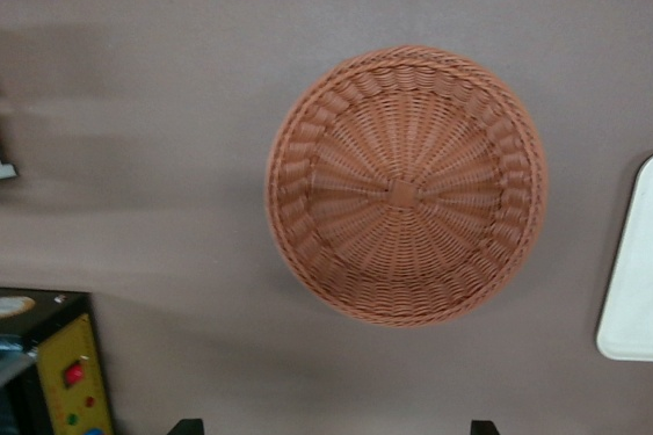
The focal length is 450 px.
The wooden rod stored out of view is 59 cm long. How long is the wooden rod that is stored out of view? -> The wooden rod is 59 cm long.
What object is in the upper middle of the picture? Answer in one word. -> Basket
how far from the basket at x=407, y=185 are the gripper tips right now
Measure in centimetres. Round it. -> 39 cm
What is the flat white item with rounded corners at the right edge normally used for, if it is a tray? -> A tray is normally used for holding or carrying things.
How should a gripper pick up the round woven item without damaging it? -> Grip it gently by its raised rim and avoid crushing the weave.
